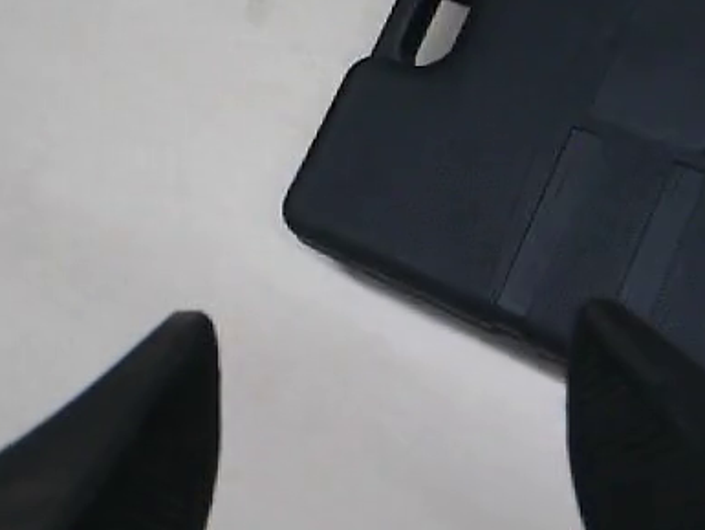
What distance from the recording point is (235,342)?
420 mm

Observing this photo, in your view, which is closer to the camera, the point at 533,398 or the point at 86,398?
the point at 86,398

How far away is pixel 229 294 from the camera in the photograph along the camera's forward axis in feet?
1.40

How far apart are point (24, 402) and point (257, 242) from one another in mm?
137

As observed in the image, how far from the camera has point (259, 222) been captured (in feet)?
1.41

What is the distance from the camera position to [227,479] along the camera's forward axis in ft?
1.33

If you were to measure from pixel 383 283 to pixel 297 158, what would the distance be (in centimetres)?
7.8

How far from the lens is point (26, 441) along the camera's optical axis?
85mm

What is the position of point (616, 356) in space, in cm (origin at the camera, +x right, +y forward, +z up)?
(2.8, 9.8, -1.0)

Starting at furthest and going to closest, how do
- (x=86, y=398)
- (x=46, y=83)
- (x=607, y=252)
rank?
(x=46, y=83), (x=607, y=252), (x=86, y=398)

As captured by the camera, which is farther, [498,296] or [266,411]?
[266,411]

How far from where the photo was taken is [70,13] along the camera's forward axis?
1.637 feet

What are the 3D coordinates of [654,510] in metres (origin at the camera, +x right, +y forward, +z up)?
(0.029, 0.090, -0.023)

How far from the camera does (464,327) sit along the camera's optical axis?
1.274 ft

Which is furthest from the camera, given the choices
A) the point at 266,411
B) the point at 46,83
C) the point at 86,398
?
the point at 46,83

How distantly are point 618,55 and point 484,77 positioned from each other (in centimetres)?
5.1

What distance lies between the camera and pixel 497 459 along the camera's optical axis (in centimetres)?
37.3

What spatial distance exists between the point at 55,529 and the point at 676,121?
0.973 feet

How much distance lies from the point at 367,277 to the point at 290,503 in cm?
9.9

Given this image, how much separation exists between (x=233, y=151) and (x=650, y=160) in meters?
0.21

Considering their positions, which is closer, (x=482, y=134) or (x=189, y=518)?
(x=189, y=518)

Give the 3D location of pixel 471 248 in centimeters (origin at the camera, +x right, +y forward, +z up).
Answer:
(4.5, 33.8, 0.6)

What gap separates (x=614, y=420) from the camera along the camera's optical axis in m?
0.10
